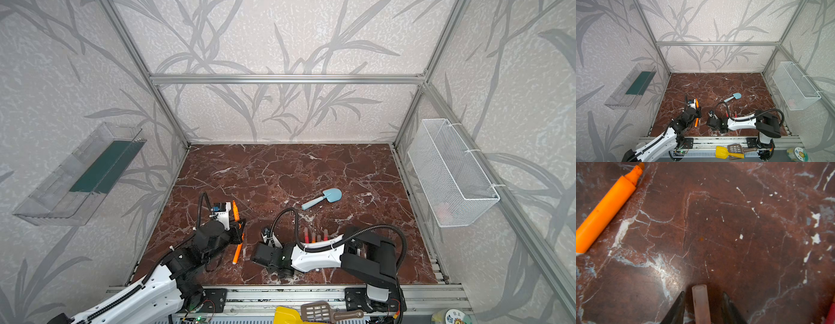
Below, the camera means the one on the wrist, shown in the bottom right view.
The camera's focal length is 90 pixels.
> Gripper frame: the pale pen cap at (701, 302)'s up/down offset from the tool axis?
Down 4 mm.
